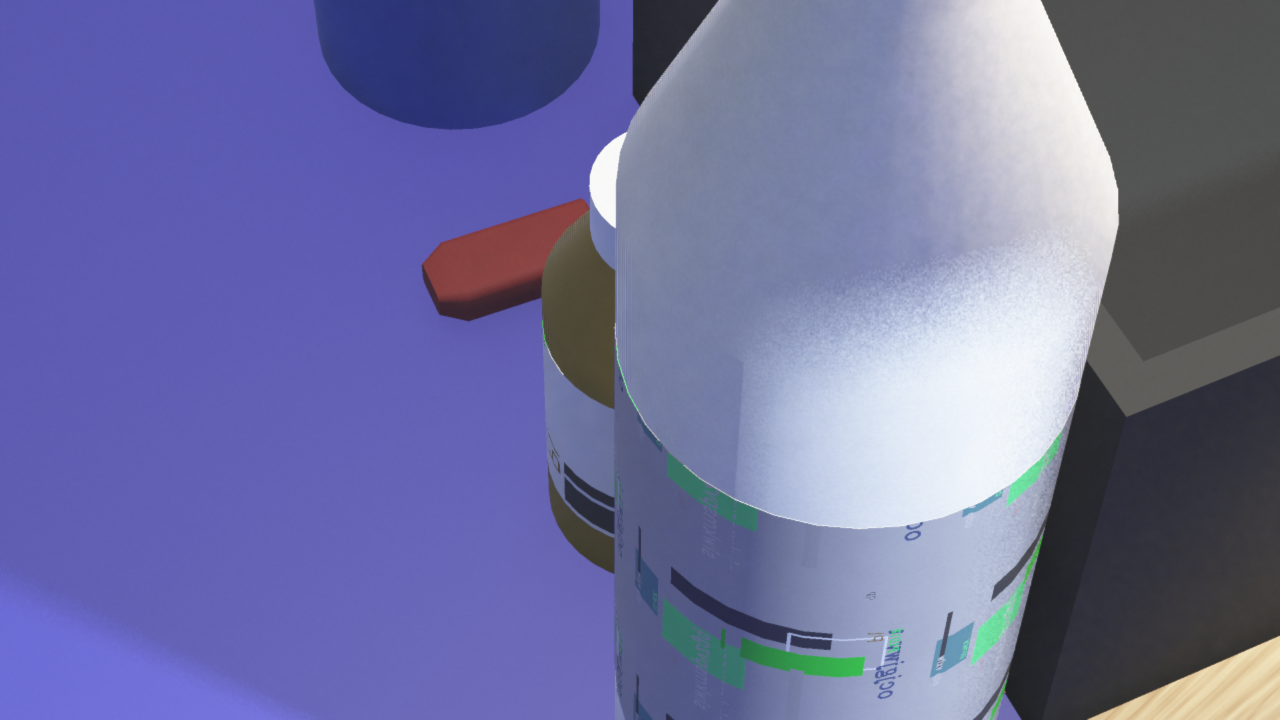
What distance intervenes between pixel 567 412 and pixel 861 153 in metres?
0.190

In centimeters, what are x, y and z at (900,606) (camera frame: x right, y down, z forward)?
(4.2, 4.0, 42.2)

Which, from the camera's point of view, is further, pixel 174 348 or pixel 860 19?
pixel 174 348

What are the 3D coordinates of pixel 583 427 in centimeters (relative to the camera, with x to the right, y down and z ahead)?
(-1.2, 1.4, 53.3)

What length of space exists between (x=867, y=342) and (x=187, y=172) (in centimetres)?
30.8

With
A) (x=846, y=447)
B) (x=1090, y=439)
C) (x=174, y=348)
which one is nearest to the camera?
(x=846, y=447)

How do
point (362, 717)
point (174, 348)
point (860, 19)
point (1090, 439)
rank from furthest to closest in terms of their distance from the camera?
point (174, 348) → point (362, 717) → point (1090, 439) → point (860, 19)

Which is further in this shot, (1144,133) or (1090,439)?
(1144,133)

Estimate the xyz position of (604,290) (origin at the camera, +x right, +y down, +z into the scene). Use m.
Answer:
(-0.007, -0.013, 0.507)

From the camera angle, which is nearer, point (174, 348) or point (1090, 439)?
point (1090, 439)

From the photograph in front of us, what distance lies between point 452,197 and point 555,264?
11.7 centimetres

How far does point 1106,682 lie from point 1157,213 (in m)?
0.138

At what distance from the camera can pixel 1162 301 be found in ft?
2.011

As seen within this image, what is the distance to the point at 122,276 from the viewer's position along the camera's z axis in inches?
24.36

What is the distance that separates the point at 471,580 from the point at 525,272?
78 millimetres

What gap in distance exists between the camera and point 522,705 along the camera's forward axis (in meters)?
0.552

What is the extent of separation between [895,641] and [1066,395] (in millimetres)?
55

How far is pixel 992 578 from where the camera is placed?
1.412 ft

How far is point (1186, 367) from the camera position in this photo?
1.500 ft

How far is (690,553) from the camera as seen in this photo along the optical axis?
42.6 cm

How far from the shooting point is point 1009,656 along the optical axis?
0.477 metres

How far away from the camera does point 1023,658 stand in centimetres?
53.7

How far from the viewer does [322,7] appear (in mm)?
638
